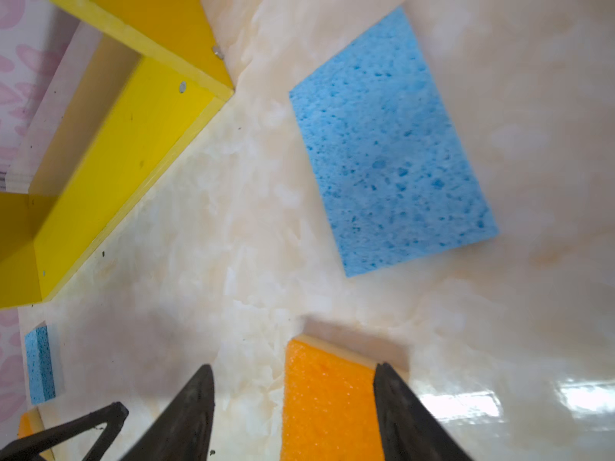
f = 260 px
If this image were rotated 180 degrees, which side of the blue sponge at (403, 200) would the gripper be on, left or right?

right

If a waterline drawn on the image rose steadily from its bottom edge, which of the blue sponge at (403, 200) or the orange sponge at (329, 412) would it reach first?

the orange sponge

